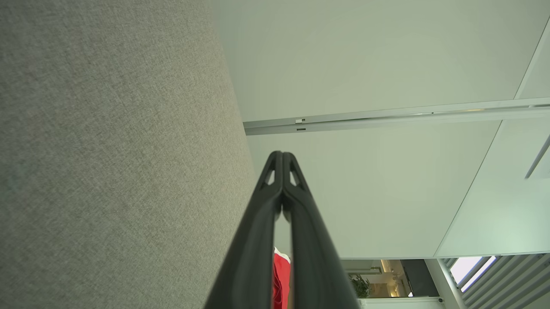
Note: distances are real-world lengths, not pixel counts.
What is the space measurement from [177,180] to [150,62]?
10.9 centimetres

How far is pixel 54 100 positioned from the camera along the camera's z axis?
107mm

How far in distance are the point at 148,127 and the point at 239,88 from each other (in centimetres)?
54.5

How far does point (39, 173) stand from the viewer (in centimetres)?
10.0

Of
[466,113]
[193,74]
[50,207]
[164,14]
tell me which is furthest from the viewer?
[466,113]

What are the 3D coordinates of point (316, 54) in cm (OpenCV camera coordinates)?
(12.0, -27.6, 60.1)

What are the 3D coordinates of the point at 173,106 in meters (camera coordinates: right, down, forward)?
(-0.098, -0.043, 0.204)

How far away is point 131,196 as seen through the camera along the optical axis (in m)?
0.153

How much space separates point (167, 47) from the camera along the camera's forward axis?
0.199 m

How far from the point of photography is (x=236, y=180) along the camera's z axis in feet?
1.180

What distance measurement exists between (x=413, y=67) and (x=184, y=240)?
29.04 inches

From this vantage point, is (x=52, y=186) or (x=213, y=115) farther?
(x=213, y=115)

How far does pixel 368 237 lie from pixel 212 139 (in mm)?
1108

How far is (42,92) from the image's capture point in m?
0.101

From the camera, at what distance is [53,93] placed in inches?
4.18

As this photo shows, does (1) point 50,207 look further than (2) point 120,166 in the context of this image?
No

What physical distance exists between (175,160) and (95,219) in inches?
3.29

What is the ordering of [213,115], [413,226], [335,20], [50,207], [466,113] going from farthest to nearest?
[413,226]
[466,113]
[335,20]
[213,115]
[50,207]

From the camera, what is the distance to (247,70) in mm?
641

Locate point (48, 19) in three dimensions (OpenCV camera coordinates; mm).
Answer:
(-121, -70, 103)

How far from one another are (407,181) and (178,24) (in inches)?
38.12

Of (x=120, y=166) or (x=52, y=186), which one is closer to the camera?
(x=52, y=186)

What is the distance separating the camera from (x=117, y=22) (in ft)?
0.474
